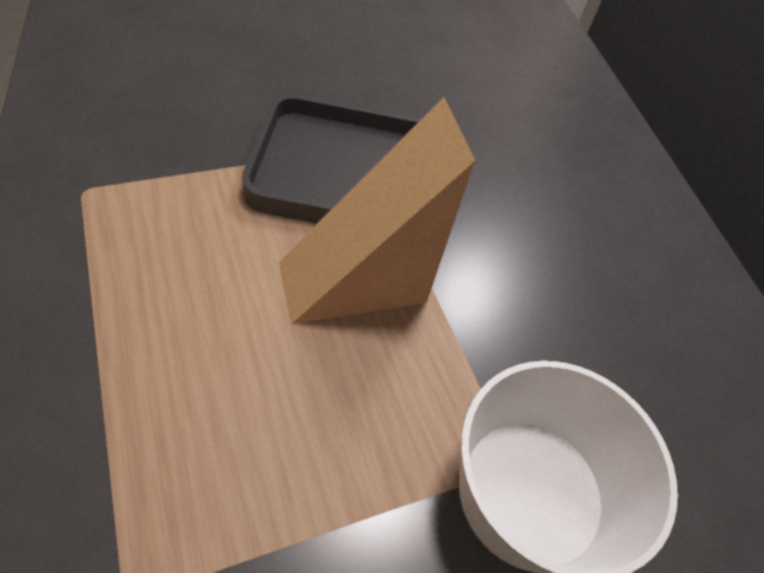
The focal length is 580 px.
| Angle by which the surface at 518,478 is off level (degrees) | 0 |
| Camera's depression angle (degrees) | 54 |
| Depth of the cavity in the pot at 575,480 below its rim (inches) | 2.2 |
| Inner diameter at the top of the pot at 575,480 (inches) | 4.2 |
